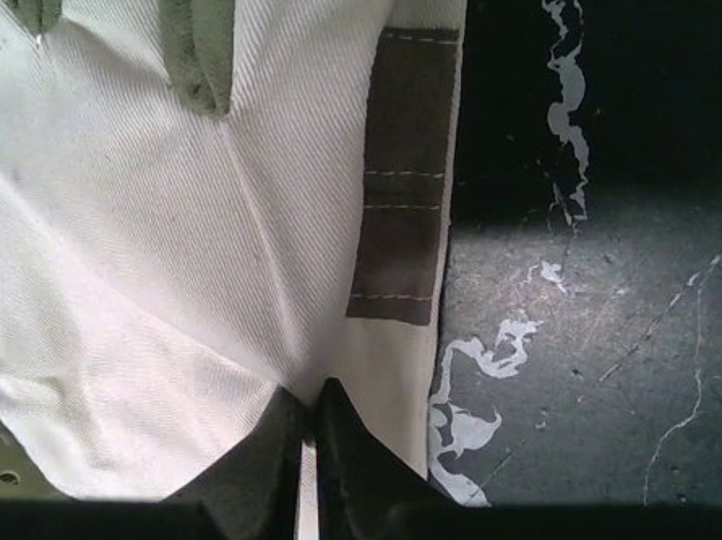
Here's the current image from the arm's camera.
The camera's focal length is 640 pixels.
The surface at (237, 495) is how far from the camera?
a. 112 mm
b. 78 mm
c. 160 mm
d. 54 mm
b
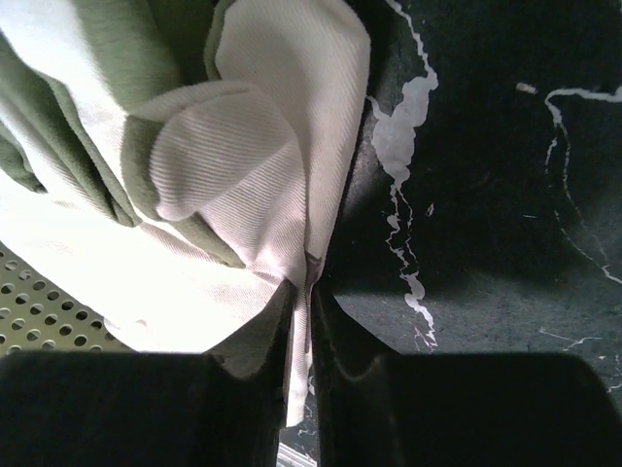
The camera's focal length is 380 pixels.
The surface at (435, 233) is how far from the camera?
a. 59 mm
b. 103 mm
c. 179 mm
b
